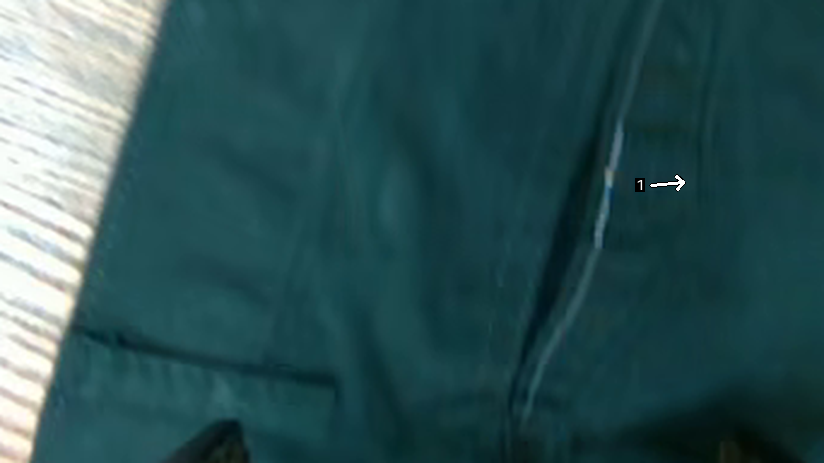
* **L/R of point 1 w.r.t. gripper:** right
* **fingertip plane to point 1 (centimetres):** 11.4
